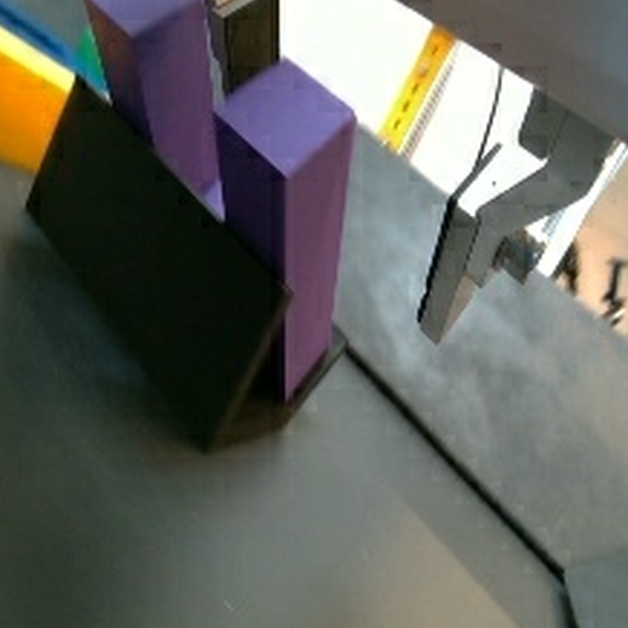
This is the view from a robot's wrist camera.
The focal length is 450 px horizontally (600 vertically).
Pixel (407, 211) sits 45.3 cm from the camera.
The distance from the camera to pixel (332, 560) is 15.2 cm.
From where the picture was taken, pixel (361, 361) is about 37.3 cm away.
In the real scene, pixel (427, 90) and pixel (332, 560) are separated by 51.4 cm, point to point.
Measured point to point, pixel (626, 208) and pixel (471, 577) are 261.8 cm apart.
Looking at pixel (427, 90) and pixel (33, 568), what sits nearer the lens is pixel (33, 568).
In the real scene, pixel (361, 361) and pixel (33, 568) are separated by 30.2 cm, point to point.
